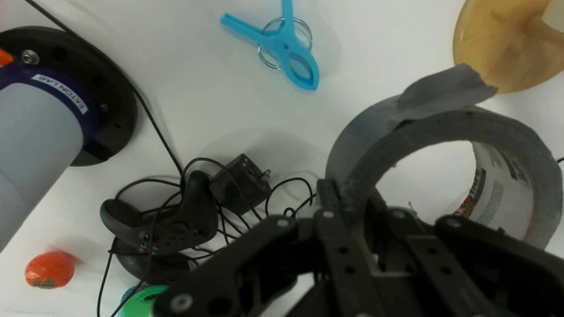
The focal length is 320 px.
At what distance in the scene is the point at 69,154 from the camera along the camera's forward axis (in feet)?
0.967

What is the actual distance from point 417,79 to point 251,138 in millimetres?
214

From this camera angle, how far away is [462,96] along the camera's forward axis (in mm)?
129

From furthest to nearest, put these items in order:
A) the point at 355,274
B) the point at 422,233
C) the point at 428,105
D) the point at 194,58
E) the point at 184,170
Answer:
the point at 184,170 → the point at 194,58 → the point at 428,105 → the point at 422,233 → the point at 355,274

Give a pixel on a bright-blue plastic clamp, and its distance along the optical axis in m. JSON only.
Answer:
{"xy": [283, 43], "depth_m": 0.327}

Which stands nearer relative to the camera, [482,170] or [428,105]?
[428,105]

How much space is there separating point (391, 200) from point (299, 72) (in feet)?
0.855

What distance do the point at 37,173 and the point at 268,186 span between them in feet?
0.791

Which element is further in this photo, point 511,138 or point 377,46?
point 377,46

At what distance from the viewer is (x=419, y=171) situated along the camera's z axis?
472mm

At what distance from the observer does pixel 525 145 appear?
0.129 meters

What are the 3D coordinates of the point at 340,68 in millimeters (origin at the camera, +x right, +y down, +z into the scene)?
(66, -103, 369)

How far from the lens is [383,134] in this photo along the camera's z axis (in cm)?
13.0

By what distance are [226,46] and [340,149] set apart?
234 millimetres

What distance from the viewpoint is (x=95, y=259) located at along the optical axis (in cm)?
50.9

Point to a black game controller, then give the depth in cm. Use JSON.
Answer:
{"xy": [176, 231], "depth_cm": 42.3}

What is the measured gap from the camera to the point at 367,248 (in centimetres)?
14.3

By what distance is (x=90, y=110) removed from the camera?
0.324 metres

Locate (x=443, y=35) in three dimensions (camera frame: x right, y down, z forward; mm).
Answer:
(178, -138, 358)

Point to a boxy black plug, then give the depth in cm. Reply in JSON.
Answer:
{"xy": [239, 184], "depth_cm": 38.8}
